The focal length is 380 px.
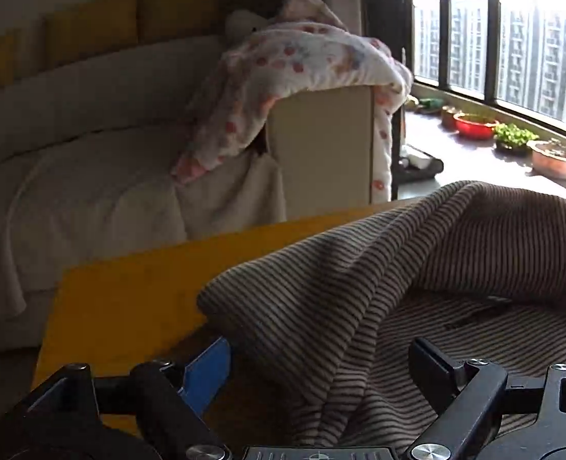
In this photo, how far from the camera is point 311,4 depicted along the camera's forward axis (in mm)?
813

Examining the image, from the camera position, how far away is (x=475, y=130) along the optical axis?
95.05 inches

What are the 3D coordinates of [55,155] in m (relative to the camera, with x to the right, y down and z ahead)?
(-0.659, -0.223, 0.958)

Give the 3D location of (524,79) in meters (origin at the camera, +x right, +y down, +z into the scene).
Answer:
(1.744, -1.148, 2.273)

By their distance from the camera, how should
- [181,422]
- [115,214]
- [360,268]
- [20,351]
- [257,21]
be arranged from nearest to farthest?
[181,422], [360,268], [115,214], [20,351], [257,21]

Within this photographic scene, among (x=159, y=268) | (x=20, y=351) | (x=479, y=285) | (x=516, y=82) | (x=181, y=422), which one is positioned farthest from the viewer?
(x=516, y=82)

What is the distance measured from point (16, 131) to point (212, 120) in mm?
987

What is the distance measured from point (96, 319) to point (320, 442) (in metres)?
0.197

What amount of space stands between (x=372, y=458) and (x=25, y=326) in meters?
1.039

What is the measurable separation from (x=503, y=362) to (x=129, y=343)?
24.0 cm

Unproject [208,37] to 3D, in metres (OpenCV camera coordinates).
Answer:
(-0.277, -0.694, 1.244)

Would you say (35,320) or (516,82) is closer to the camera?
(35,320)

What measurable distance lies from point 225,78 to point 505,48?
2.641 m

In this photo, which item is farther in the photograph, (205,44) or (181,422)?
(205,44)

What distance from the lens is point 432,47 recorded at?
3.260 m

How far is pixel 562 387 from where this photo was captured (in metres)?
0.074

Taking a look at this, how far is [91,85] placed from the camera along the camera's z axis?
3.946 ft

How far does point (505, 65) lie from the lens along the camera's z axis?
7.879 feet

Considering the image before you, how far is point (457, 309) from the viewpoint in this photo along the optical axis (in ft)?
0.743

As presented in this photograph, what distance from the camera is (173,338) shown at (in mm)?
246

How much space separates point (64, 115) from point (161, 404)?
144.3 centimetres

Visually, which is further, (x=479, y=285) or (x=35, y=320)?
(x=35, y=320)

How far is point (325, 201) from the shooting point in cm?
86.5
